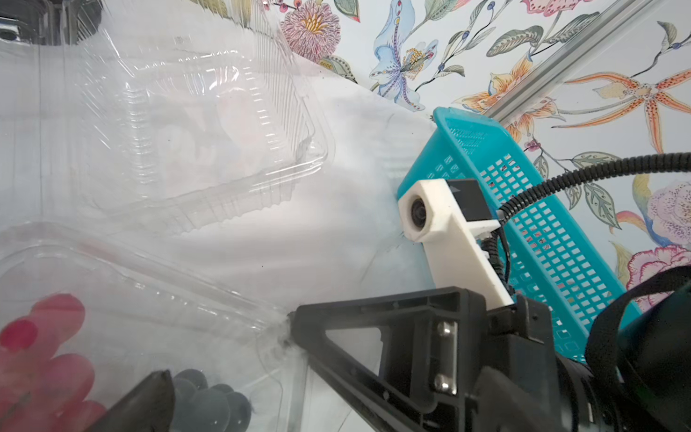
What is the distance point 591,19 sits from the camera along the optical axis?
1.919 ft

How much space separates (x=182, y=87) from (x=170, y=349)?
0.676ft

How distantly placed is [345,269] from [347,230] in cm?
4.2

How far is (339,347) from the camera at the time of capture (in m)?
0.16

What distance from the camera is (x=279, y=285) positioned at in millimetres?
230

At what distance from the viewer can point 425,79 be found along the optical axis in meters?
0.57

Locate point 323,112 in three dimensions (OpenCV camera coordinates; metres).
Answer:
(-0.029, -0.123, 0.396)

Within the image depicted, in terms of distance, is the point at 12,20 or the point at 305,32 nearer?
the point at 12,20

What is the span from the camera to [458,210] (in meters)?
0.18

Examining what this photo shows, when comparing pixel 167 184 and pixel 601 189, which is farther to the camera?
pixel 601 189

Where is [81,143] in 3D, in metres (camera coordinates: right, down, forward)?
(-0.168, -0.043, 0.189)

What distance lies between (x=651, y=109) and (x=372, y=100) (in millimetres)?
462

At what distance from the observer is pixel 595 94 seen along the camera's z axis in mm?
602

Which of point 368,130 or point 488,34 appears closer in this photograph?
point 368,130

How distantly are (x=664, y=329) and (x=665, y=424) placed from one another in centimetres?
3.6

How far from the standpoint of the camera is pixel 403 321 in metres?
0.15

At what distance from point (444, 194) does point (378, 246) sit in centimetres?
15.3

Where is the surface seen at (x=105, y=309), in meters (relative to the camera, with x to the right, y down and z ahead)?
(-0.124, 0.045, 0.155)

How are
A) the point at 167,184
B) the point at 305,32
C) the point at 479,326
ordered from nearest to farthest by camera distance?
the point at 479,326, the point at 167,184, the point at 305,32

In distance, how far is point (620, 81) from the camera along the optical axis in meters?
0.58

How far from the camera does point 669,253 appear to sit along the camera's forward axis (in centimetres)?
51.8

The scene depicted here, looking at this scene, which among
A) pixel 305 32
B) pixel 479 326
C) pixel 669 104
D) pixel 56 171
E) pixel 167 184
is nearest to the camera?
pixel 479 326

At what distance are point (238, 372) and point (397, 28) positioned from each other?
46.9 centimetres
